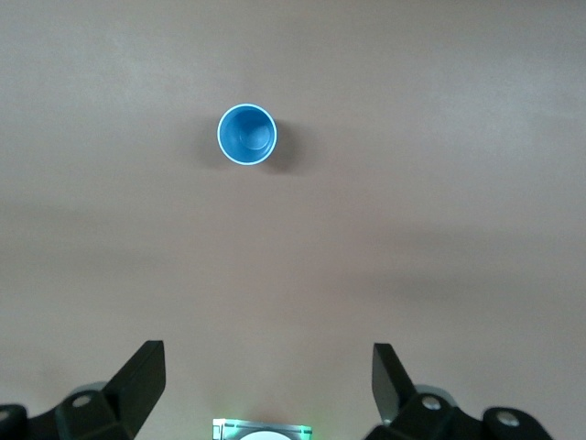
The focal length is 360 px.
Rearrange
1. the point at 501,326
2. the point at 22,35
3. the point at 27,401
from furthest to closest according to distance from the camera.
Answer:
the point at 27,401
the point at 501,326
the point at 22,35

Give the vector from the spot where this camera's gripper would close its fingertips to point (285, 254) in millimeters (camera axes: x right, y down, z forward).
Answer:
(-7, -4, 444)

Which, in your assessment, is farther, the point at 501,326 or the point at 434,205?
the point at 501,326

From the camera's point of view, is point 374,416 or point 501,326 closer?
point 501,326

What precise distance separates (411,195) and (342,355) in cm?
31.4

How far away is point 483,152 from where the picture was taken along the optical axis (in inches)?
22.27

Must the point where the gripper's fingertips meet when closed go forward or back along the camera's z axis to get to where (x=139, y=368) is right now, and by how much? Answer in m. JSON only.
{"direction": "back", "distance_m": 0.038}

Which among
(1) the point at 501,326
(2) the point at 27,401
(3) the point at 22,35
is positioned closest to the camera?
(3) the point at 22,35

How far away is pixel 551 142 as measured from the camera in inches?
22.08

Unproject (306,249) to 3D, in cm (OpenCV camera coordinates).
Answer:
(1.9, 4.8, 60.5)

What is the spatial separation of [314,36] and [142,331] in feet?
1.90

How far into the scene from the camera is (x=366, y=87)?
54.6 centimetres

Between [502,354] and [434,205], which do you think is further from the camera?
[502,354]

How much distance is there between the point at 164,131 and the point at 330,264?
0.35m

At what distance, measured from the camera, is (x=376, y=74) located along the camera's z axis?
0.54 m

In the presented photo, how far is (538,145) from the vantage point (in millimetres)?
562

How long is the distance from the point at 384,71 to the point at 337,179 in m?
0.18

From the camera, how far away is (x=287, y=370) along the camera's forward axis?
65.9 cm

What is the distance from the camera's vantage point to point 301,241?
60.2 cm

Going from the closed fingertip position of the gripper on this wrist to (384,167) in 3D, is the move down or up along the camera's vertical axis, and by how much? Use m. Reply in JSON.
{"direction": "up", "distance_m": 0.147}

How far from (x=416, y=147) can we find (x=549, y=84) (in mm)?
221

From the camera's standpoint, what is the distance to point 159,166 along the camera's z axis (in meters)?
0.57

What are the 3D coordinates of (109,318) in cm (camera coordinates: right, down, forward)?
(-33.7, 17.6, 63.7)

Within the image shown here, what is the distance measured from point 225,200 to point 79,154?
248mm

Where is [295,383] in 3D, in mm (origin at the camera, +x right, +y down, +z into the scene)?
(0, 305, 665)

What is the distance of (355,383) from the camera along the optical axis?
2.178ft

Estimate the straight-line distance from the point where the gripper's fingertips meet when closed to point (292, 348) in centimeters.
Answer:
51.4
